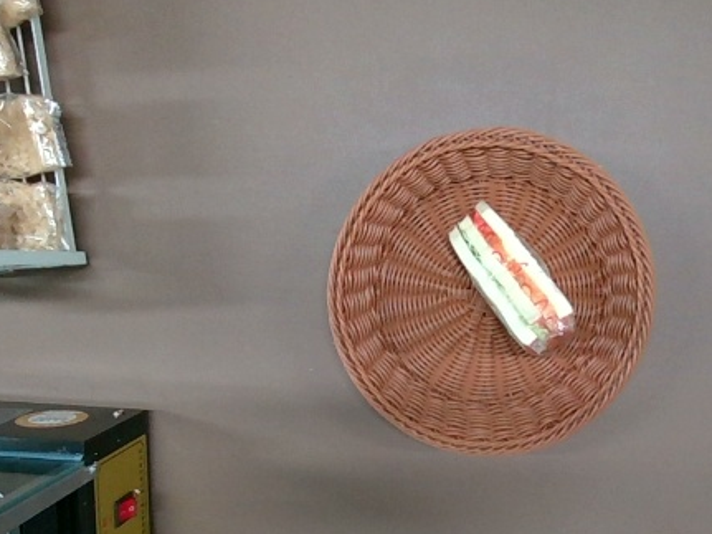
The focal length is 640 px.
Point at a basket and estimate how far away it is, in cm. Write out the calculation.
Pixel: (423, 346)
Endpoints: (491, 129), (491, 452)
Size in pixels = 452 − 129 = 323 px
Physical size ≈ 28.9 cm
Depth = focal length × physical size ÷ size in pixels = 640 × 28.9 ÷ 323 = 57.3 cm
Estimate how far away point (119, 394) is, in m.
0.665
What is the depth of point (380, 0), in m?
0.588
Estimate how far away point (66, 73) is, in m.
0.610
